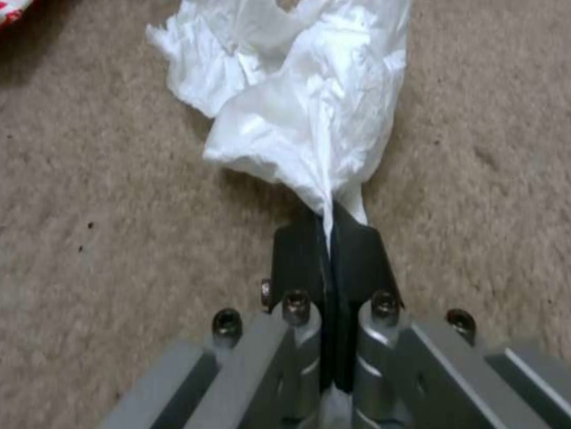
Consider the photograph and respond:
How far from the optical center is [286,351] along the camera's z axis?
0.082 metres

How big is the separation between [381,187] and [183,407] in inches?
4.78

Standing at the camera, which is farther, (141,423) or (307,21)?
(307,21)

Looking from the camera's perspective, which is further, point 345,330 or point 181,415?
point 345,330

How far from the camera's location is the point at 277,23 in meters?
0.158

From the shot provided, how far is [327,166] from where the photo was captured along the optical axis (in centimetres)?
12.9

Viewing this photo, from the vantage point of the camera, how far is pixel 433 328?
0.078m

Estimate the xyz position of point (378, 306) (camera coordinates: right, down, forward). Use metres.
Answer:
(0.026, 0.019, 0.092)

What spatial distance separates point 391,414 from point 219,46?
0.139 metres

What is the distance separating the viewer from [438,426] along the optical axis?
2.80 inches

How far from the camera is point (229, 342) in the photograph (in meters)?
0.088

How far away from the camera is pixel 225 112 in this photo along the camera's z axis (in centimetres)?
14.4

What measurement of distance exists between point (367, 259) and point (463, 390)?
1.92 inches

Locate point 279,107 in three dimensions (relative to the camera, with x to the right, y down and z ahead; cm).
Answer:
(-0.2, -3.3, 13.9)

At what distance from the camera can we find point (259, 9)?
0.514 ft

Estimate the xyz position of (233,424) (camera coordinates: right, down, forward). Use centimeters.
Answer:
(-0.9, 2.8, 6.0)

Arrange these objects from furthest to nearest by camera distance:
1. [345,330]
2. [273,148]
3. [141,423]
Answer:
[273,148]
[345,330]
[141,423]

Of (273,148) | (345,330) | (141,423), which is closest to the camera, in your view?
(141,423)

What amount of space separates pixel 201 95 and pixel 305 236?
79mm

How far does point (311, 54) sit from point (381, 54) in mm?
30

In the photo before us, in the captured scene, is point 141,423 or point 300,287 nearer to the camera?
point 141,423

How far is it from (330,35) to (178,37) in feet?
0.242

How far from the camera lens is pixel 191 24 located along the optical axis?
0.545 feet
